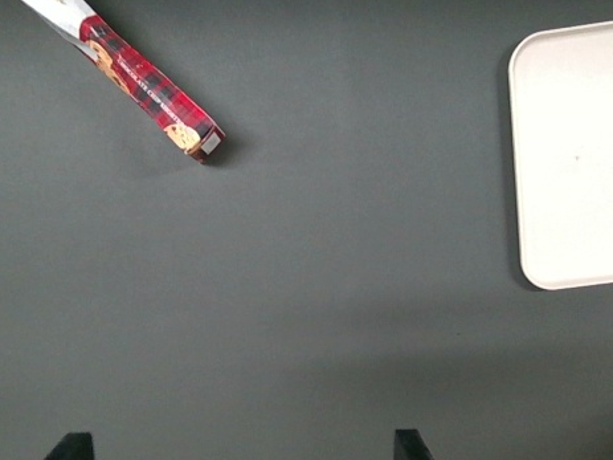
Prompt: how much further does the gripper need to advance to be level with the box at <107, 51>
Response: 13.1 in

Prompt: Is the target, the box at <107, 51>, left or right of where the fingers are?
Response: left

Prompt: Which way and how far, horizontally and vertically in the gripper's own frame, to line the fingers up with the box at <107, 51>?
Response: left by 5.5 in; up by 7.7 in

